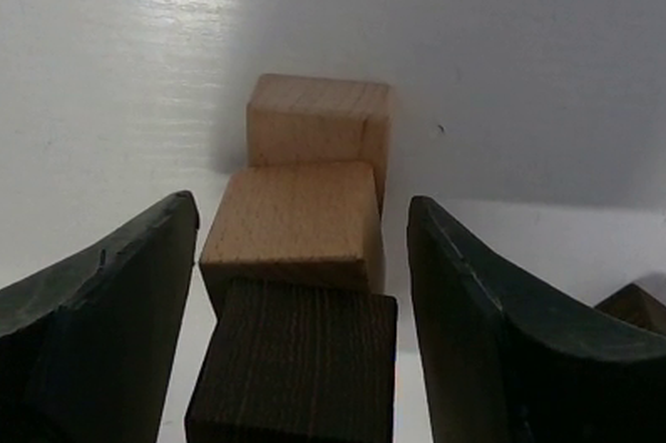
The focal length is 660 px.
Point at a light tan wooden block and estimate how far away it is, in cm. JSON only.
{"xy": [300, 224], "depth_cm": 12.6}
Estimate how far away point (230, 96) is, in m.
0.150
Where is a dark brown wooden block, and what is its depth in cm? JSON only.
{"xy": [293, 402], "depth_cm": 10.0}
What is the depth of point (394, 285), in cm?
17.5
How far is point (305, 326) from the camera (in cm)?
11.2
